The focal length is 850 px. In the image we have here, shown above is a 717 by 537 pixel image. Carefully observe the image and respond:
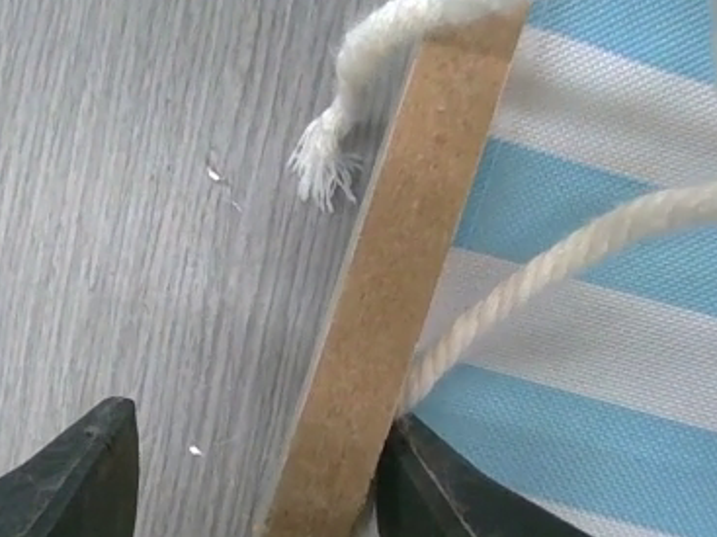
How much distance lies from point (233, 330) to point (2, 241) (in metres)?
0.070

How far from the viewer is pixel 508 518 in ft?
0.306

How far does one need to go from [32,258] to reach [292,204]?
2.95 inches

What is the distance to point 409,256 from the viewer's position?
0.125m

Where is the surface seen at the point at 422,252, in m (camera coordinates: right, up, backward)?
(0.009, 0.002, -0.126)

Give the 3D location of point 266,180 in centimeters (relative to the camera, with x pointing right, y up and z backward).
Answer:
(-2.6, 2.4, -23.6)

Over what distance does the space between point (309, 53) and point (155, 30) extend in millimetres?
43

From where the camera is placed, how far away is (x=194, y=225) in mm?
234

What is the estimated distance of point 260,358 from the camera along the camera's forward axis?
0.776 ft

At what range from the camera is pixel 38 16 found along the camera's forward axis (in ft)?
0.754

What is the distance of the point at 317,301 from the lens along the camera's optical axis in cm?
23.7

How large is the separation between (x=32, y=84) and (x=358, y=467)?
159 millimetres

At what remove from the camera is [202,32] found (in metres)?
0.233

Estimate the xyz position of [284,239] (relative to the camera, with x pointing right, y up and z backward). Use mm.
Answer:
(-21, 8, -236)

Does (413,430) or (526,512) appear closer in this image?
(526,512)

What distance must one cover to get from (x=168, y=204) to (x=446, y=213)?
0.420 ft

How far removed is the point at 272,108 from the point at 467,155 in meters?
0.122

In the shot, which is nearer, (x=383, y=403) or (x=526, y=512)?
(x=526, y=512)

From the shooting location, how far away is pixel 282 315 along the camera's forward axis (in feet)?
0.776

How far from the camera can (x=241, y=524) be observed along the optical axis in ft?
0.777
